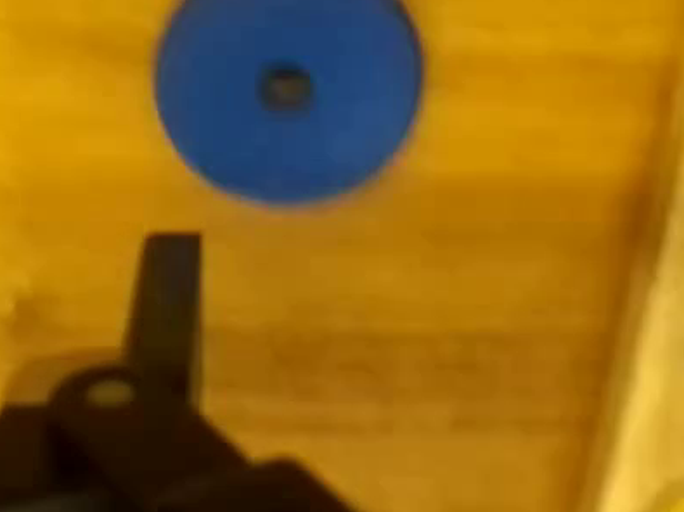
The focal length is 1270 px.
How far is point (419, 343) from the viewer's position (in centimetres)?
20.7

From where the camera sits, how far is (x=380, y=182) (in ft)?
0.644

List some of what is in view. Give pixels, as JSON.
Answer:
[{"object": "flat blue ring", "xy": [255, 32]}]

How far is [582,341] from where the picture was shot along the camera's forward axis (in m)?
0.208

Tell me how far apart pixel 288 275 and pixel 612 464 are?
0.060 metres

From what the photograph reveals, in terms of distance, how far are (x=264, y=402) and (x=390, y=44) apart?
2.57 inches

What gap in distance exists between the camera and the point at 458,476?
0.712ft

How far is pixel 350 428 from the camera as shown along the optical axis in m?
0.213

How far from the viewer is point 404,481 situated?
21.7cm

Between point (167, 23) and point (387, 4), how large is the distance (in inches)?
1.27

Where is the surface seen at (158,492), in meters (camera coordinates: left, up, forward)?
(0.015, -0.019, 0.102)

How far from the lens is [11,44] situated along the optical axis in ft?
0.610

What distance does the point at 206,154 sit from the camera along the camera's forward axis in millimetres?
184

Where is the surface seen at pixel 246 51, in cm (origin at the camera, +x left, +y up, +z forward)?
(1.4, 2.9, 17.9)

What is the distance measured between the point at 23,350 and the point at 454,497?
76 mm

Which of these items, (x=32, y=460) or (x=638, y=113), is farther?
(x=638, y=113)

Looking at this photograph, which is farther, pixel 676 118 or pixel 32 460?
pixel 676 118
